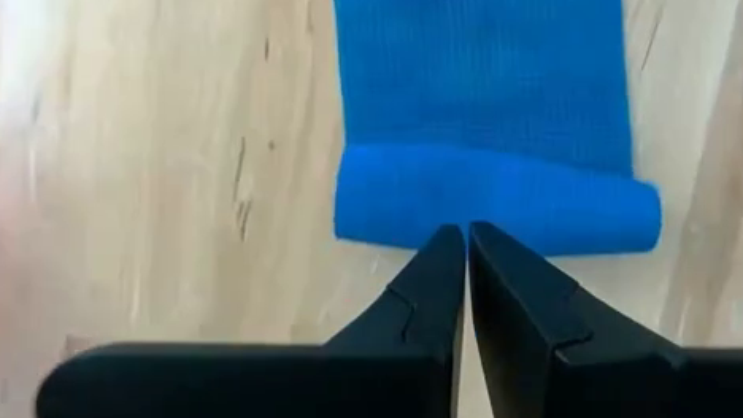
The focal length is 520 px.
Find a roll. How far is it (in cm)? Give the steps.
Pixel: (497, 204)
Edges: (340, 65), (624, 56)
Apparent size = sqrt((624 - 340)^2 + (65 - 56)^2) = 284 px
Actual size: about 10.2 cm
Distance = focal length * actual size / apparent size = 520 * 10.2 / 284 = 18.7 cm
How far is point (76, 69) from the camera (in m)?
0.194
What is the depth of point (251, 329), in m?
0.198
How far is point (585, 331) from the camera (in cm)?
6.1
